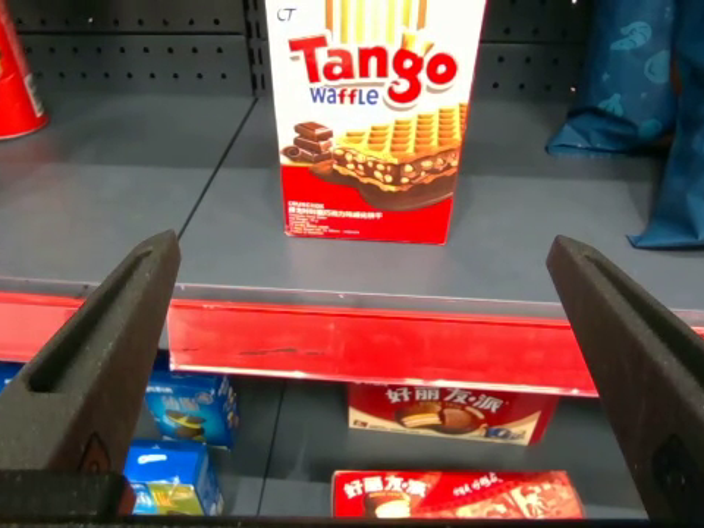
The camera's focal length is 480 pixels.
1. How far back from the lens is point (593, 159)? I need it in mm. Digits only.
394
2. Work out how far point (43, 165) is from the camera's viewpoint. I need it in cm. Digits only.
37.7
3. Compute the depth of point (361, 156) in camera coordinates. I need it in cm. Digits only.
28.2
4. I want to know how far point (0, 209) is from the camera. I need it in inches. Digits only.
12.9
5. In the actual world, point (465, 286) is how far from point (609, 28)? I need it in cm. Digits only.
25.1
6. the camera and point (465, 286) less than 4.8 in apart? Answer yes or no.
no
